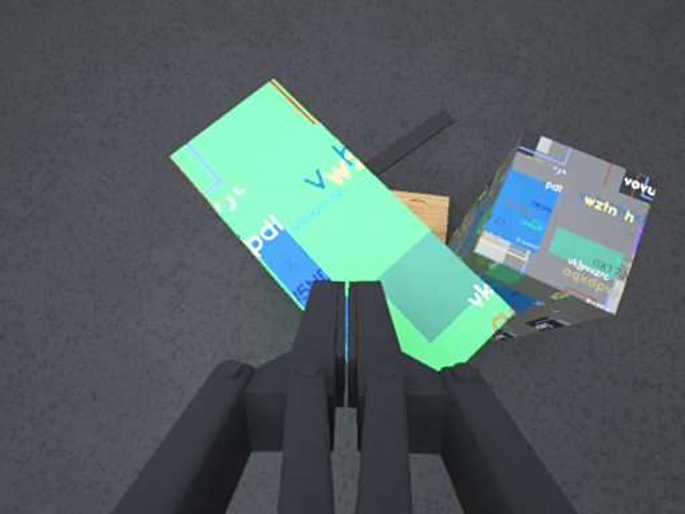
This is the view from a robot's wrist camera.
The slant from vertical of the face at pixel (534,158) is 90 deg.
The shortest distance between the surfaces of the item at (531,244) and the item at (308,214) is 0.020 m.
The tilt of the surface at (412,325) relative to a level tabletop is 0 deg.
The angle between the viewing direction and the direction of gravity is 16 deg.
